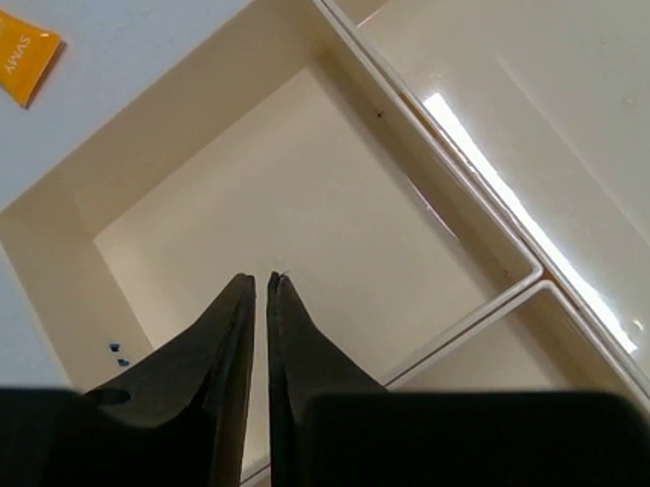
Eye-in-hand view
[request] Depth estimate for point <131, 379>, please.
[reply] Point <131, 379> sits about 8.3 cm away.
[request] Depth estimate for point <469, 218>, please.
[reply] Point <469, 218> sits about 24.9 cm away.
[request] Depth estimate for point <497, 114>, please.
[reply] Point <497, 114> sits about 27.0 cm away.
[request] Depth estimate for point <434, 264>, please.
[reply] Point <434, 264> sits about 26.6 cm away.
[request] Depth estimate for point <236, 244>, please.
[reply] Point <236, 244> sits about 28.8 cm away.
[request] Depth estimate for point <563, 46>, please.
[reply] Point <563, 46> sits about 26.8 cm away.
